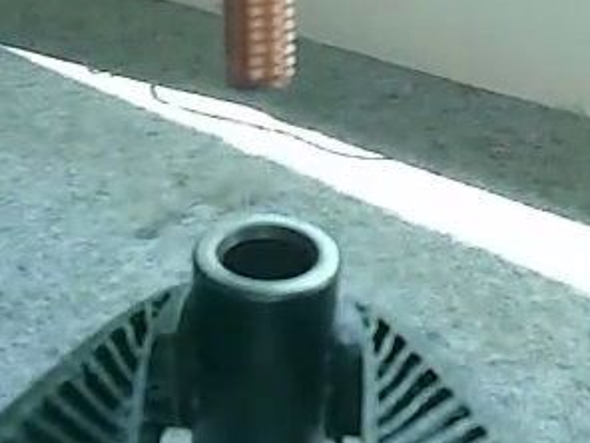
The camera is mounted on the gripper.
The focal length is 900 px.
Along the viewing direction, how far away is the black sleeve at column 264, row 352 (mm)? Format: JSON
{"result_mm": 112}

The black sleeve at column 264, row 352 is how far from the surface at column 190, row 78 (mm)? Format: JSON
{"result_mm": 435}

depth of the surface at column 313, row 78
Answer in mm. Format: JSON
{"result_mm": 532}

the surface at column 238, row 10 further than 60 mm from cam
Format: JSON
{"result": true}

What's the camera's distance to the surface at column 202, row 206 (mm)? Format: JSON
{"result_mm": 411}

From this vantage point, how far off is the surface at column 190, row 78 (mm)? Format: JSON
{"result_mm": 531}

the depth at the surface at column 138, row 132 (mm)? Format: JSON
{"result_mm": 474}

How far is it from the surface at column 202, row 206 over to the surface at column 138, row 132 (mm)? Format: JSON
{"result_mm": 84}

